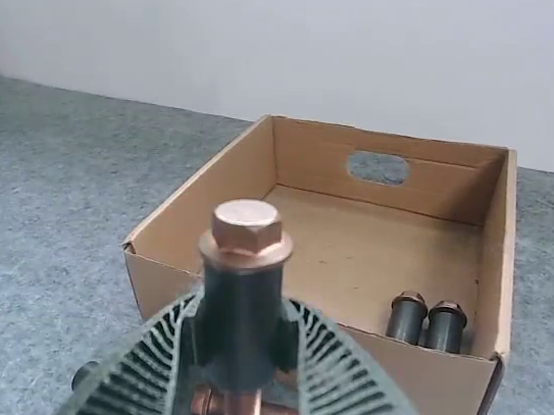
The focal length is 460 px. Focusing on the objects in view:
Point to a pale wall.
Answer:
(371, 36)

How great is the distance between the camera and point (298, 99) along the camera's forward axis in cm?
48.0

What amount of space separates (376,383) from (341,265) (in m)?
0.226

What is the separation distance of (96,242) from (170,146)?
15.7 centimetres

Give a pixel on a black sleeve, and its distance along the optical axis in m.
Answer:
(237, 326), 0.109 m

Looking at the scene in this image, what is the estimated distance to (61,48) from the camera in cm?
59.0

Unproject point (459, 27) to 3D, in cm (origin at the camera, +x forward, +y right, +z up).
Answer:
(37.9, 14.9, 14.7)

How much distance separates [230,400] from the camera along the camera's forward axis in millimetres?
121

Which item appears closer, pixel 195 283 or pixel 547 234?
pixel 195 283

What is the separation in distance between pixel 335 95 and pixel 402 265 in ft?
0.695

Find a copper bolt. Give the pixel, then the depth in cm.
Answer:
(246, 229), 9.9 cm

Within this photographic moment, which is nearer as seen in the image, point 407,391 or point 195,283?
point 407,391

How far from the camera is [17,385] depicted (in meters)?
0.245

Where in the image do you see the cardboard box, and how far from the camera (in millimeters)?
(308, 145), 372 millimeters

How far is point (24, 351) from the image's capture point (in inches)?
10.40

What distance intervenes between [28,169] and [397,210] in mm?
341

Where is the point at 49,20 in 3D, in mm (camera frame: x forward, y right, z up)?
(574, -278, 228)

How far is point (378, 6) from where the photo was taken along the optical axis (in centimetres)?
39.9

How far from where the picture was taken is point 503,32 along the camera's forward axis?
36.7 centimetres

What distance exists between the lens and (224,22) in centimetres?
47.0

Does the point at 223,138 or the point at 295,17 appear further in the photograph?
the point at 223,138
